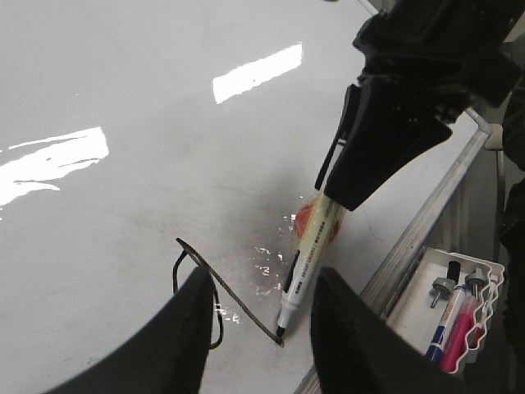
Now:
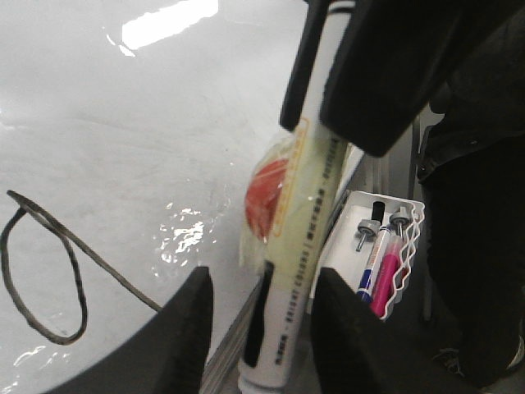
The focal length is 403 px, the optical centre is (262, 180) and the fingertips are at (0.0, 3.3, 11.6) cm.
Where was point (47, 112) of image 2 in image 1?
[198, 183]
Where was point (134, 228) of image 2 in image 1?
[252, 270]
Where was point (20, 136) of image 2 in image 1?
[182, 200]
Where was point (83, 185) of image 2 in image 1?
[220, 236]
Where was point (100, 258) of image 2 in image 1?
[231, 290]
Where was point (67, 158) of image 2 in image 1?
[211, 216]
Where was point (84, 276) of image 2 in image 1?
[221, 302]
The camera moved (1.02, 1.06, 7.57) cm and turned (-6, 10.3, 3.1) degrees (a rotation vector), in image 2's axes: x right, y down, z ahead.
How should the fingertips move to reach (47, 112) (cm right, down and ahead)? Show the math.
Match in image 1: (198, 183)
Lens distortion: small
With the camera's turn undone = (198, 183) rotated by (6, -10.3, -3.1) degrees = (119, 145)
Disparity in x = 119 - 47 = 72 px
Pixels from centre = 119 - 262 = -143 px
Depth = (focal length * move right - pixels from centre * move ahead) / disparity = (403 * 1.02 - (-143) * 7.57) / 72 = (411.06 - (-1082.51)) / 72 = 1493.57 / 72 = 20.7 cm
Right of the camera = (x - centre x) * depth / focal length = (47 - 262) * 20.7 / 403 = -11.0 cm
Down from the camera = (y - centre y) * depth / focal length = (112 - 180) * 20.7 / 403 = -3.5 cm
Offset = (right, down, depth) - fingertips = (-11.0, -3.5, 20.7) - (0.0, 3.3, 11.6) = (-11.0, -6.8, 9.1) cm
Between the fingers? no
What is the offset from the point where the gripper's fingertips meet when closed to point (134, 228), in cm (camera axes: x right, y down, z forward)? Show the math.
Match in image 1: (252, 270)
Lens distortion: small
With the camera's turn undone = (252, 270) rotated by (6, -10.3, -3.1) degrees = (183, 230)
Disparity in x = 183 - 134 = 49 px
Pixels from centre = 183 - 262 = -79 px
Depth = (focal length * move right - pixels from centre * move ahead) / disparity = (403 * 1.02 - (-79) * 7.57) / 49 = (411.06 - (-598.03)) / 49 = 1009.09 / 49 = 20.6 cm
Right of the camera = (x - centre x) * depth / focal length = (134 - 262) * 20.6 / 403 = -6.5 cm
Down from the camera = (y - centre y) * depth / focal length = (228 - 180) * 20.6 / 403 = 2.5 cm
Offset = (right, down, depth) - fingertips = (-6.5, 2.5, 20.6) - (0.0, 3.3, 11.6) = (-6.5, -0.8, 9.0) cm
Between the fingers? no
